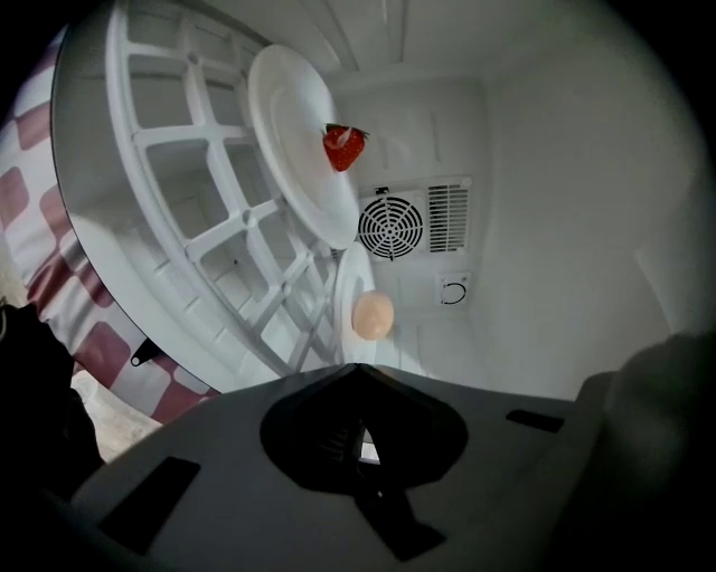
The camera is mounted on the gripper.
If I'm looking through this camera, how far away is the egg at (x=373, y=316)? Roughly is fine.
14 cm
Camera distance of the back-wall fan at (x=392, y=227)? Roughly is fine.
19 cm
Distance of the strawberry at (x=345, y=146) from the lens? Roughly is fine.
11 cm
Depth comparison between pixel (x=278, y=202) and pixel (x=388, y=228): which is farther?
pixel (x=388, y=228)
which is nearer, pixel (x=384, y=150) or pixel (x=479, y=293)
pixel (x=384, y=150)
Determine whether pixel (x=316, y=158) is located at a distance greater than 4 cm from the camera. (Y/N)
Y
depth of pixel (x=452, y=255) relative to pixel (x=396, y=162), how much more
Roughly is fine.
6 cm
